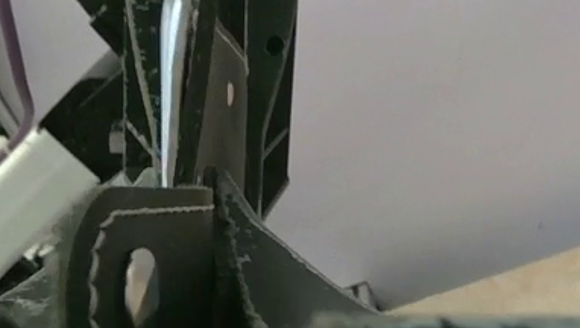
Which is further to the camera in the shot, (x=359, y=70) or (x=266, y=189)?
(x=359, y=70)

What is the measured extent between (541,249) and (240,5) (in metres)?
0.664

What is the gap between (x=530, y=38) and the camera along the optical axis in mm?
701

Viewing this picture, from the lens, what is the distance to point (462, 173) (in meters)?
0.778

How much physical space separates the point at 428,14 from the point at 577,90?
0.583 ft

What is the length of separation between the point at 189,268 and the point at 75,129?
317 millimetres

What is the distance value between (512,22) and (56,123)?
19.45 inches

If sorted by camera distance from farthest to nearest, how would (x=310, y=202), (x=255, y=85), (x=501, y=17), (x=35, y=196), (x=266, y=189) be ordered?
(x=310, y=202)
(x=501, y=17)
(x=35, y=196)
(x=266, y=189)
(x=255, y=85)

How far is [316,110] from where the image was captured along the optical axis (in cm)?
74.5

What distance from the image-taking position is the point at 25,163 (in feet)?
1.328

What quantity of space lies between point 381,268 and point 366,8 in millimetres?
327

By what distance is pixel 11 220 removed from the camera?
16.79 inches

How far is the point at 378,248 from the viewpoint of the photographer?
32.66 inches

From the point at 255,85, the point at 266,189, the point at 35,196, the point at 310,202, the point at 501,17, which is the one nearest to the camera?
the point at 255,85

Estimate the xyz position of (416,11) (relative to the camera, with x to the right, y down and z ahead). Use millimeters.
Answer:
(130, -159, 690)

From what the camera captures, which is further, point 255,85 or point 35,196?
point 35,196

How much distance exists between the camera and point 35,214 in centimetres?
42.2

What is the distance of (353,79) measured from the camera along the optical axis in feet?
2.386

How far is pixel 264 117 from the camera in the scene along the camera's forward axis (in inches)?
9.66

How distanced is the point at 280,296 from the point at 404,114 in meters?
0.680

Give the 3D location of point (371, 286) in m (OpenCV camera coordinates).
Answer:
(0.097, 0.149, 0.855)

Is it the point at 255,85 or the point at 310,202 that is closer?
the point at 255,85

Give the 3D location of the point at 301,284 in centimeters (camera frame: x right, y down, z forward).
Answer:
(0.1, 1.5, 8.6)
